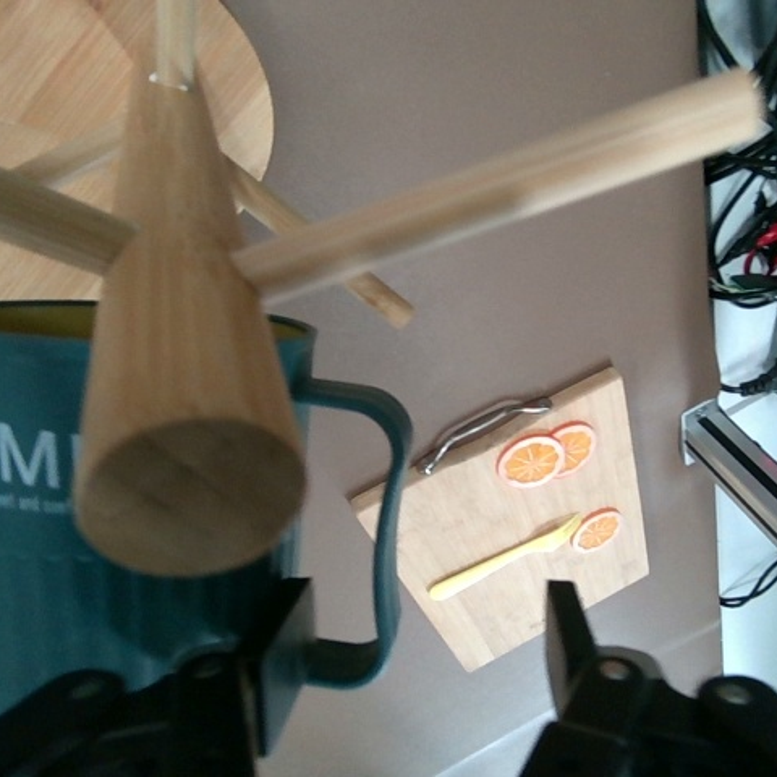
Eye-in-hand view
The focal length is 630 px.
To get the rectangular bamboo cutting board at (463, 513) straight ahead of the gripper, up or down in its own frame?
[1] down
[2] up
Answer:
[1]
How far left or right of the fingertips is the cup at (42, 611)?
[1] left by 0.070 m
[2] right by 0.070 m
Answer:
[1]
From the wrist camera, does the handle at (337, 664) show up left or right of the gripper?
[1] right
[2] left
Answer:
[2]
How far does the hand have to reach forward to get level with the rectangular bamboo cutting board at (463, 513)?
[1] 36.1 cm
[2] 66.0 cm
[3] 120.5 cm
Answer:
[1]
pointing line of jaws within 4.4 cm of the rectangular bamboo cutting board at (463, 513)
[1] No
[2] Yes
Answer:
[1]
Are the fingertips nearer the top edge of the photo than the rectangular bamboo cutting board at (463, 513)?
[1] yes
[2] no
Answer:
[2]
